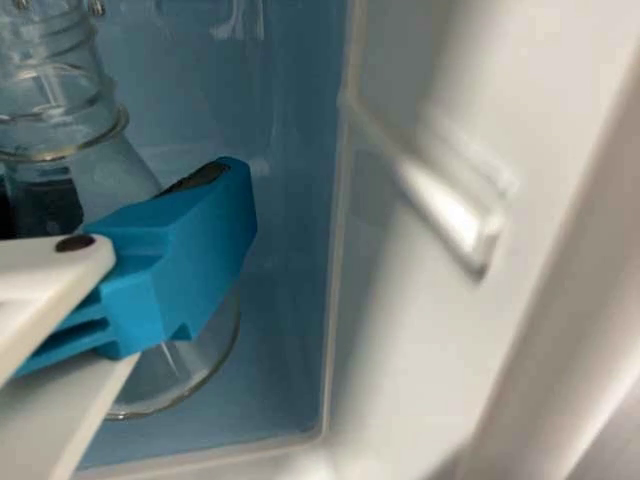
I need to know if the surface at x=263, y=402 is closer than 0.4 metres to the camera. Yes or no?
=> Yes
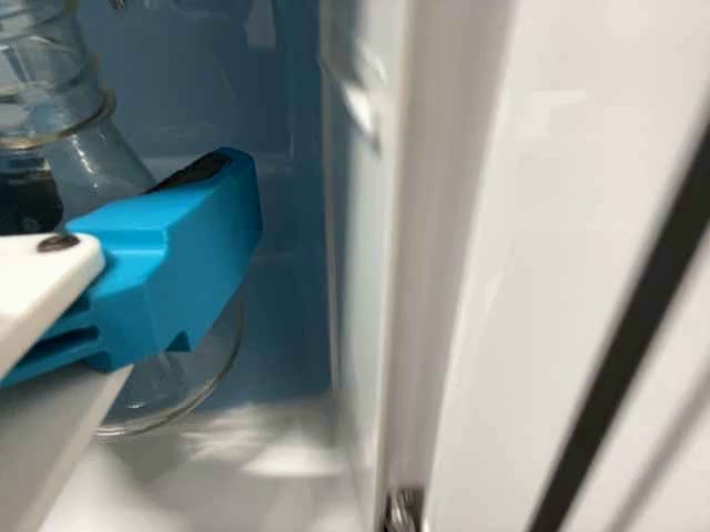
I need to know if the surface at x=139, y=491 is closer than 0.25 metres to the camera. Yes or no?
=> Yes
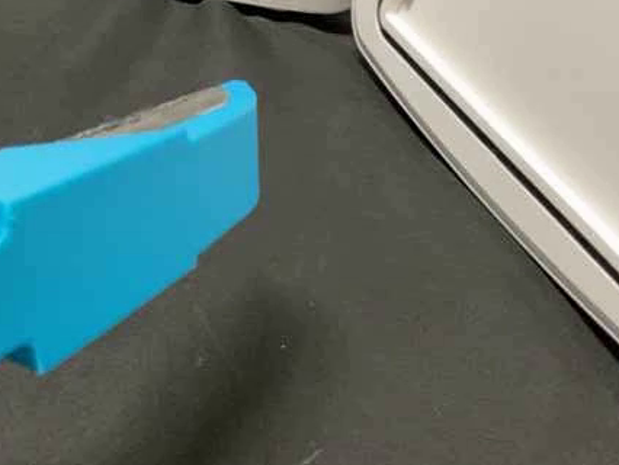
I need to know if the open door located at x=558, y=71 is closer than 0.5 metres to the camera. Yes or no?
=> Yes
